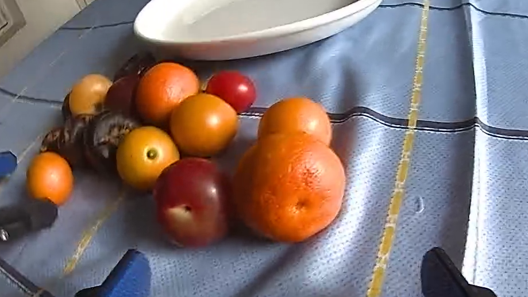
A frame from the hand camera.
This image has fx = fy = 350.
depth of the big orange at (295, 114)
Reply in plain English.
17.1 cm from the camera.

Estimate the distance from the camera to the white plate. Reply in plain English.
The depth is 35.1 cm.

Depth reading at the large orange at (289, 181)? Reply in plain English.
It's 13.4 cm away.

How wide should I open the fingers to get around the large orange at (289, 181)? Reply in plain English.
About 4.5 cm across.

